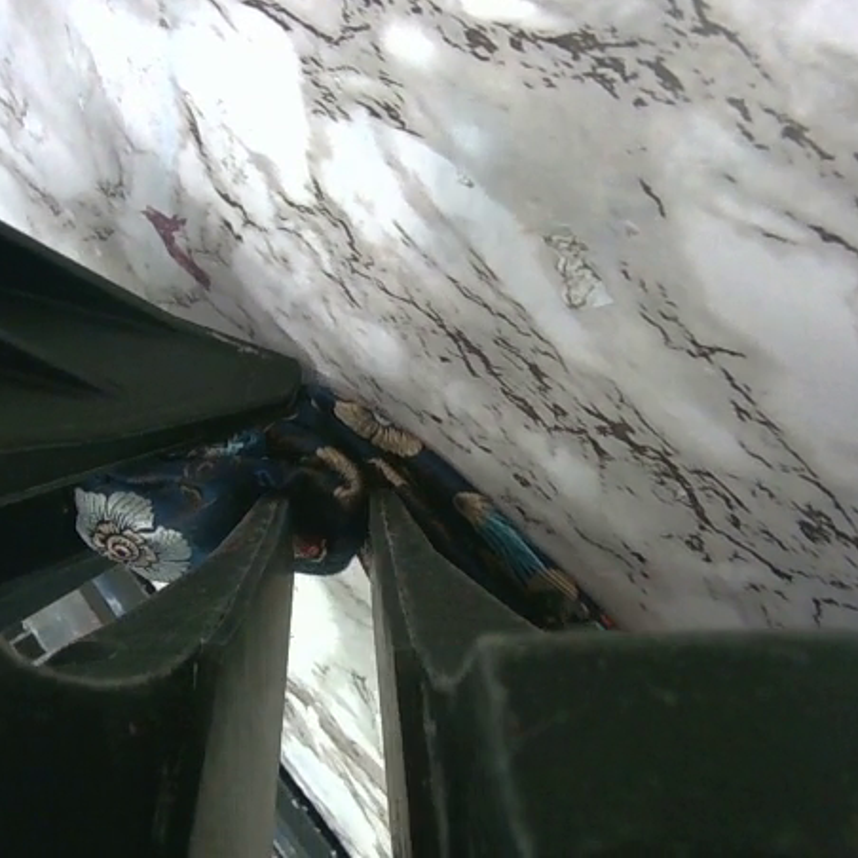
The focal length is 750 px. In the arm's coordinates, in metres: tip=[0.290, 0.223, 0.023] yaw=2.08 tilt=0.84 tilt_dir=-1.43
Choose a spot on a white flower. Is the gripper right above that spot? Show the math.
White flower: at (114, 524)
Where the gripper would land: (331, 504)
Error right in the picture: about -0.022 m
Error up in the picture: about 0.003 m
Picture right, in the arm's axes = (cos(yaw), sin(yaw)) = (cos(2.08), sin(2.08)) = (-0.487, 0.873)
Picture up, in the arm's axes = (-sin(yaw), cos(yaw)) = (-0.873, -0.487)
Move = error right * picture right + error up * picture up = -0.022 * (-0.487, 0.873) + 0.003 * (-0.873, -0.487) = (0.008, -0.021) m
New position = tip + move = (0.290, 0.223) + (0.008, -0.021) = (0.298, 0.202) m
Length of the move = sqrt(0.008^2 + (-0.021)^2) = 0.022 m
Lined up (within 0.02 m)? 0.022 >= 0.02, so no
